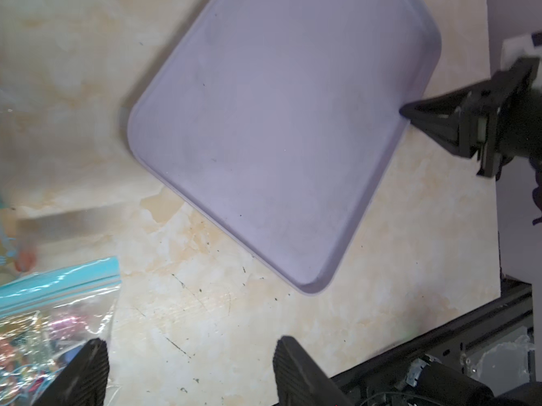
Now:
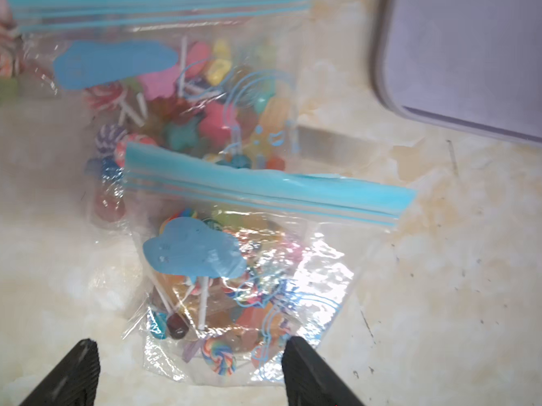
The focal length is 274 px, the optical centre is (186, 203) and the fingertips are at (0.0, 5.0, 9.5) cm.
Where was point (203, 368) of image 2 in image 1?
out of view
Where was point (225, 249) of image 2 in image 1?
out of view
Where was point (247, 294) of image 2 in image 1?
[5, 393]
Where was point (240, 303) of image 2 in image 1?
out of view
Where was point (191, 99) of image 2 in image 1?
out of view
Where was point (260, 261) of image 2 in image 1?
[28, 350]
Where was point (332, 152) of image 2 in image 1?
[85, 225]
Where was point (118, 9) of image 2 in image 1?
out of view
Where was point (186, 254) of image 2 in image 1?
out of view
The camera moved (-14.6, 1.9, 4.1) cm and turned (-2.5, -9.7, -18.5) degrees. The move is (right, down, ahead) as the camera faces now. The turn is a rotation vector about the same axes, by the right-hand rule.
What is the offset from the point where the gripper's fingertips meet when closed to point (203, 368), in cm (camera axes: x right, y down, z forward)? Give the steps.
In image 1: out of view, so can't triangulate
Depth by eye ~ 18.2 cm
Right of the camera ~ 1.1 cm
Down from the camera ~ 10.3 cm
Offset = (right, down, depth) - fingertips = (1.1, 10.3, 18.2) - (0.0, 5.0, 9.5) = (1.1, 5.3, 8.7) cm
Between the fingers? no
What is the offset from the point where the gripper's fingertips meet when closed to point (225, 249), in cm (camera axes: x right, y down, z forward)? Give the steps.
In image 1: out of view, so can't triangulate
Depth by eye ~ 14.8 cm
Right of the camera ~ 2.1 cm
Down from the camera ~ 2.3 cm
Offset = (right, down, depth) - fingertips = (2.1, 2.3, 14.8) - (0.0, 5.0, 9.5) = (2.1, -2.7, 5.3) cm
Between the fingers? no
